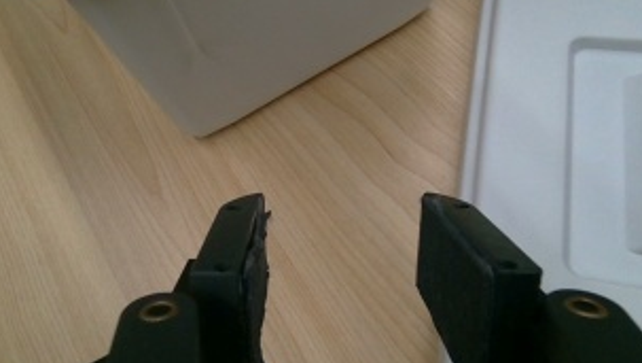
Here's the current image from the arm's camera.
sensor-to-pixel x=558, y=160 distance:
8in
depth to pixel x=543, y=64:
8in
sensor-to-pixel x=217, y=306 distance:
3in
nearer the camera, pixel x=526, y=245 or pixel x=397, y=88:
Pixel x=526, y=245
